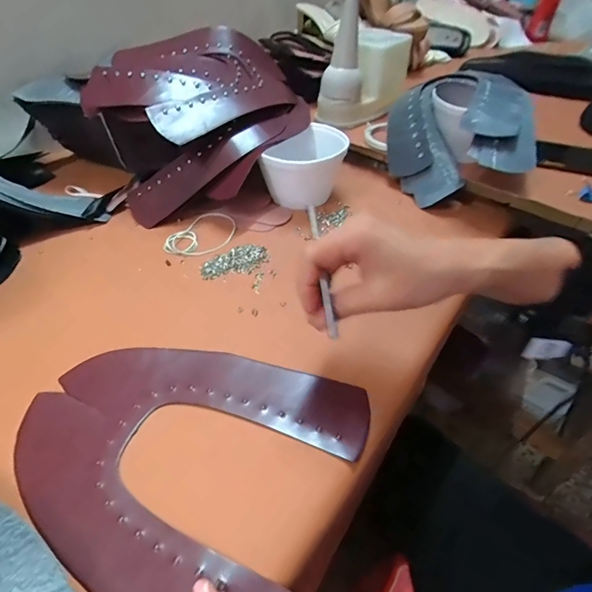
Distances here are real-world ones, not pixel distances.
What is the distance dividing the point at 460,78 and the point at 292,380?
56.3 cm

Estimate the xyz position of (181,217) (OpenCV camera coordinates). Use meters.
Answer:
(-0.155, -0.107, 0.538)

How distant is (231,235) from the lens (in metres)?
0.52

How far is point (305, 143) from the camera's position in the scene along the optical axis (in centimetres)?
57.9

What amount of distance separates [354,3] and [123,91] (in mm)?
357

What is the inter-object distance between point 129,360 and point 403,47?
0.72 m

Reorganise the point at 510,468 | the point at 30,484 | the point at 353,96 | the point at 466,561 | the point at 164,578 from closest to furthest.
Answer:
the point at 164,578, the point at 30,484, the point at 466,561, the point at 353,96, the point at 510,468

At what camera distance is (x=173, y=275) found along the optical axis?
0.46 metres

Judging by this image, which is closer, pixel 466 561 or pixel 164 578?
pixel 164 578

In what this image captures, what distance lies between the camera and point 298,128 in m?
0.56

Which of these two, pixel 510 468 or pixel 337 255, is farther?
pixel 510 468

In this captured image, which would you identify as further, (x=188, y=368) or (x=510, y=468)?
(x=510, y=468)

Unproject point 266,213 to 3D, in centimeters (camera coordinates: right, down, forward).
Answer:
(-4.0, -11.3, 54.2)

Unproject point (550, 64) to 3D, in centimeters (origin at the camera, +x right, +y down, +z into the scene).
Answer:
(56.3, -51.3, 87.5)

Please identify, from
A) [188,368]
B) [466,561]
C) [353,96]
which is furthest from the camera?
[353,96]

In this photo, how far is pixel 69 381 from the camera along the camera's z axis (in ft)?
1.16

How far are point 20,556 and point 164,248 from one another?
0.33 meters

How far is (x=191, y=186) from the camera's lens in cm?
52.6

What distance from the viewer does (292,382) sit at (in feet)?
1.16

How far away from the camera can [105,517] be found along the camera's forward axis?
275mm

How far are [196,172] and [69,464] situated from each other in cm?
36.9

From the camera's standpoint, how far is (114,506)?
28.0cm

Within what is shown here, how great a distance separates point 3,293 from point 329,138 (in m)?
0.45
